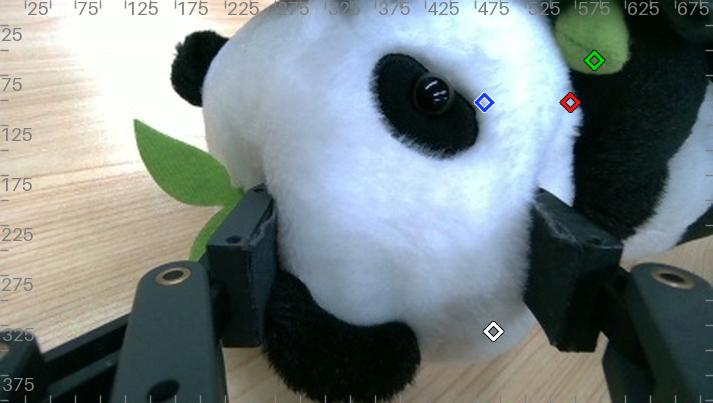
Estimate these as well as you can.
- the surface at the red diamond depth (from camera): 3.5 in
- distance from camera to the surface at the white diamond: 3.1 in
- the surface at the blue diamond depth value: 3.2 in
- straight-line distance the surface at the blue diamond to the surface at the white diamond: 2.0 in
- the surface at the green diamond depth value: 3.4 in
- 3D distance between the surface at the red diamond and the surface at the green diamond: 0.4 in
